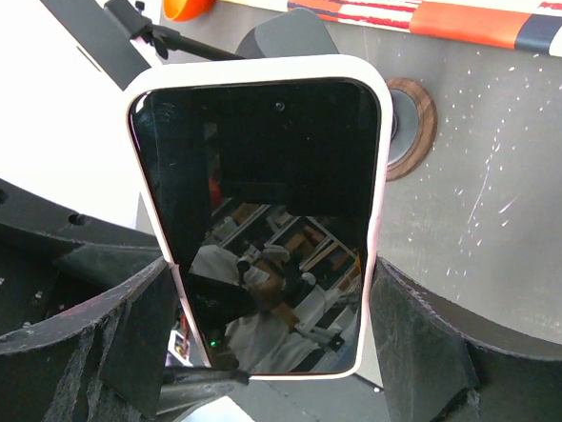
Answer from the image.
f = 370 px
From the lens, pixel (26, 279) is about 0.170m away.
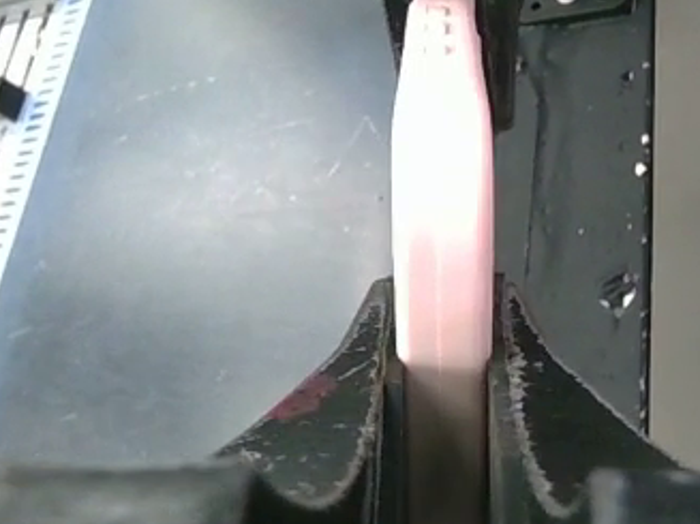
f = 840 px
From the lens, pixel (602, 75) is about 0.436m away.
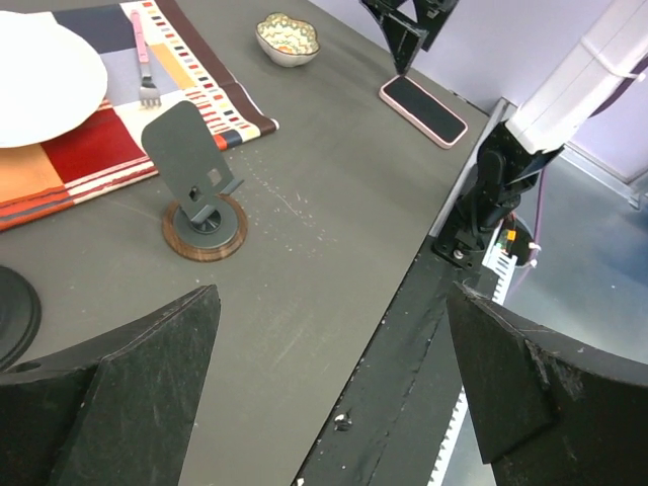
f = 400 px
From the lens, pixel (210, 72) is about 0.571m away.
